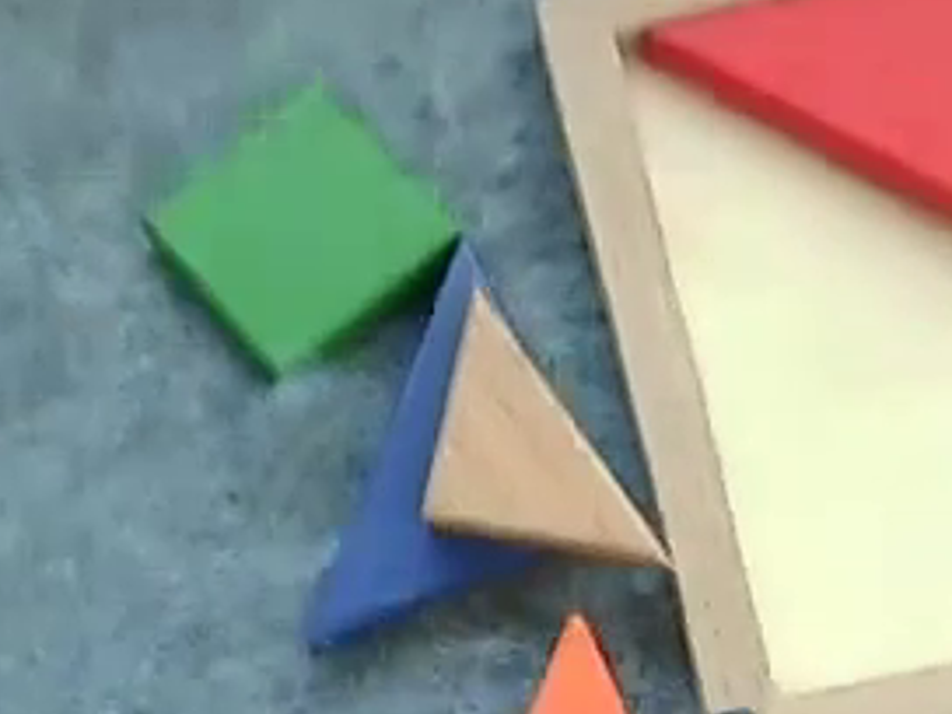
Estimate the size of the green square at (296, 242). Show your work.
Actual span ≈ 3.4 cm
Edges: (214, 313), (389, 163)
Span in pixels = √((389 − 214)² + (313 − 163)²) = 230 px
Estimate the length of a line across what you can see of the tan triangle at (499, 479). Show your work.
Actual span ≈ 2.3 cm
Edges: (434, 525), (575, 427)
Span in pixels = √((575 − 434)² + (525 − 427)²) = 172 px
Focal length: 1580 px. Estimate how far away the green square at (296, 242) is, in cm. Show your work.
Depth = focal length × actual span ÷ span in pixels = 1580 × 3.4 ÷ 230 = 23.4 cm
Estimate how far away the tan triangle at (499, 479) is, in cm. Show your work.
Depth = focal length × actual span ÷ span in pixels = 1580 × 2.3 ÷ 172 = 21.1 cm
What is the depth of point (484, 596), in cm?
22.9
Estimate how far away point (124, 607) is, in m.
0.24
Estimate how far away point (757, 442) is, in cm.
22.4
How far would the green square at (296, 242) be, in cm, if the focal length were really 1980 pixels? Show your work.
Depth = focal length × actual span ÷ span in pixels = 1980 × 3.4 ÷ 230 = 29.3 cm
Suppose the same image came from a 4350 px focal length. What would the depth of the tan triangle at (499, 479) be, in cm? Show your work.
Depth = focal length × actual span ÷ span in pixels = 4350 × 2.3 ÷ 172 = 58.2 cm
